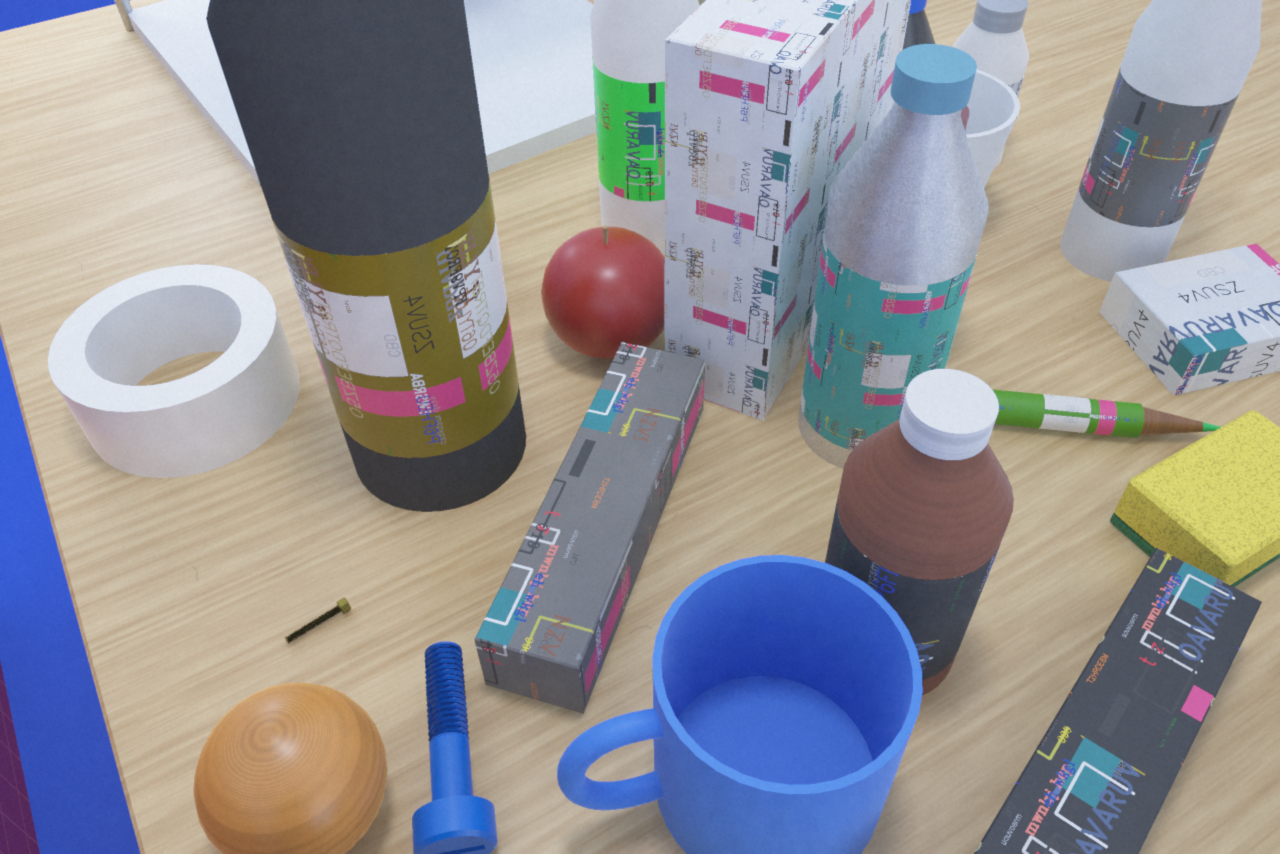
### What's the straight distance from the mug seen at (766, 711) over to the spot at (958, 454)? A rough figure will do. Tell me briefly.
15 centimetres or so.

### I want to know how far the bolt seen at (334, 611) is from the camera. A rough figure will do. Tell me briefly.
The camera is 46 centimetres from the bolt seen at (334, 611).

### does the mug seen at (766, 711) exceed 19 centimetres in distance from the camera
Yep

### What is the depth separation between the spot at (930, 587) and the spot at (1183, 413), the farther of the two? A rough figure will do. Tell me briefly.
Depth difference is 17 centimetres.

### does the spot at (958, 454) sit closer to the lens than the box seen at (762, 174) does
Yep

